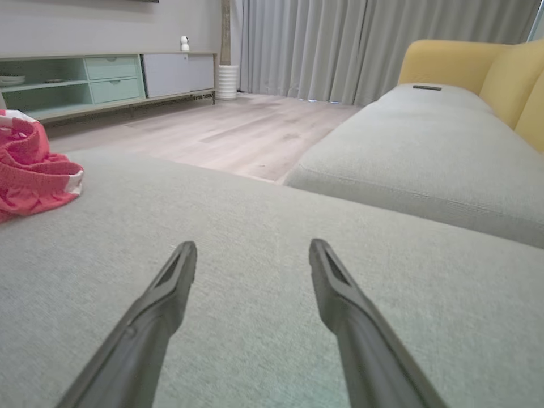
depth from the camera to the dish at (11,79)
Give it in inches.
60 inches
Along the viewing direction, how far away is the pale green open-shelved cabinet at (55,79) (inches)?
70 inches
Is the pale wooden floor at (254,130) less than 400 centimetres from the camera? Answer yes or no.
yes
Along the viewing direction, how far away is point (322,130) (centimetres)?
233 centimetres
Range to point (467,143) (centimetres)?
69 centimetres
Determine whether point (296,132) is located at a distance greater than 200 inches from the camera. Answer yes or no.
no
